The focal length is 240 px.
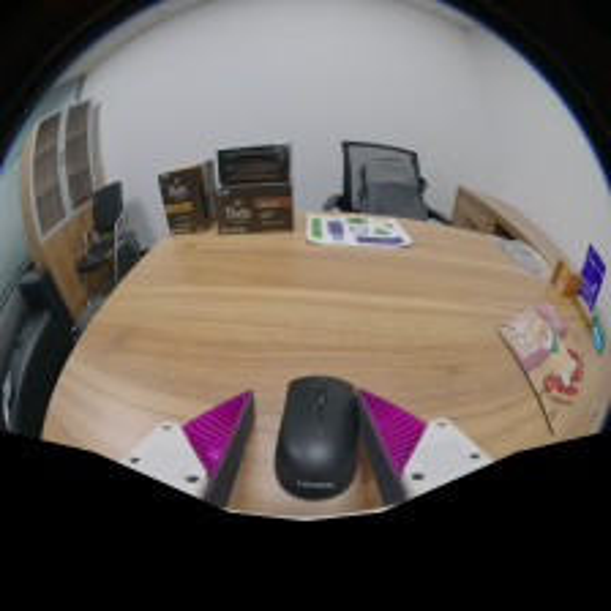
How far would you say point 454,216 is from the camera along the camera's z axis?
1.157 meters

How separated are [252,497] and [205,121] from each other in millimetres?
1834

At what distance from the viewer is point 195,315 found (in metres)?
0.275

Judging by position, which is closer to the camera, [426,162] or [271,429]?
[271,429]

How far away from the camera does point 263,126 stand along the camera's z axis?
1.203 m

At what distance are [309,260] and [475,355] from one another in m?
0.273

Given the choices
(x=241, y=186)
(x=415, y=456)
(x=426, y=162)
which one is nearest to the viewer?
(x=415, y=456)

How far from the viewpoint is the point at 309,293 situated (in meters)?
0.307

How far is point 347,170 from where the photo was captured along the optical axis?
3.388ft

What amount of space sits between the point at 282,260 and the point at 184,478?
0.332m

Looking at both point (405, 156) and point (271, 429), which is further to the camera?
point (405, 156)

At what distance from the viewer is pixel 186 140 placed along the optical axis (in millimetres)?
1222

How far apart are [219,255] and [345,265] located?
0.208m

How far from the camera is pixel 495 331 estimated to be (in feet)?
0.822

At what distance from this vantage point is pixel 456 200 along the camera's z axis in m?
1.100

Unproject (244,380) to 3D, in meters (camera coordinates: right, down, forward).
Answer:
(-0.058, 0.071, 0.212)

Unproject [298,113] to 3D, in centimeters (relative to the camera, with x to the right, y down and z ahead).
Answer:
(-4.6, -120.4, 113.9)

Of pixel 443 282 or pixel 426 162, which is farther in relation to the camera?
pixel 426 162

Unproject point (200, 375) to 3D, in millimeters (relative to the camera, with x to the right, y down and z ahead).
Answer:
(-104, 70, 213)

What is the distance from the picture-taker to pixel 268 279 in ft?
1.076

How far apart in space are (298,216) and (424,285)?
0.306 metres

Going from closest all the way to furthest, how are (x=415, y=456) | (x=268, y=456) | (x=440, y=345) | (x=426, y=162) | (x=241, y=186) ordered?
(x=415, y=456), (x=268, y=456), (x=440, y=345), (x=241, y=186), (x=426, y=162)

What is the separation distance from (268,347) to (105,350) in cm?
22.5
